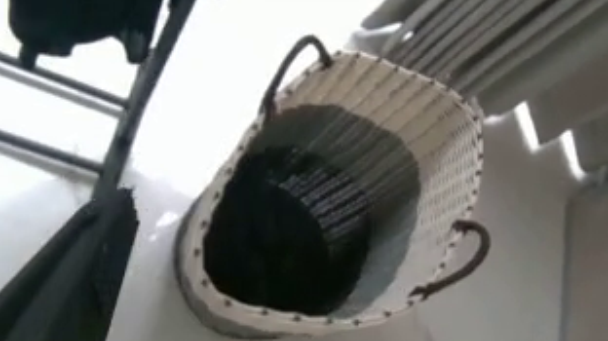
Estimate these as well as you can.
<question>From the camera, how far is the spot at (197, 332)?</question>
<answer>The image puts the spot at (197, 332) at a depth of 112.5 centimeters.</answer>
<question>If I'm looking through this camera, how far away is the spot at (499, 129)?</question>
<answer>The range from the camera to the spot at (499, 129) is 160.0 centimeters.</answer>
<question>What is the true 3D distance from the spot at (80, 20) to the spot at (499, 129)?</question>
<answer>The estimated distance from the spot at (499, 129) to the spot at (80, 20) is 112.7 centimeters.</answer>
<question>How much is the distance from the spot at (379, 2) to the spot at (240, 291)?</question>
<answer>The vector from the spot at (379, 2) to the spot at (240, 291) has a length of 78.0 centimeters.</answer>
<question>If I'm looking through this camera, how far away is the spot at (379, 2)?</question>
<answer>The spot at (379, 2) is at a depth of 152.7 centimeters.</answer>
